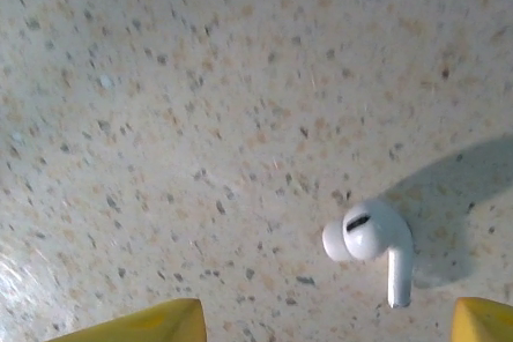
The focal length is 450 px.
How far left or right should I steer the arm to line up with the earbud? No need to be exact.
Answer:
right by 11 millimetres
What distance is the earbud from the camera at?
[1] 115 millimetres [2] 62 millimetres
Answer:
1
How much should the hand move up or down, in its own frame, to line up with the earbud? No need to be exact.
Answer:
up by 4 millimetres
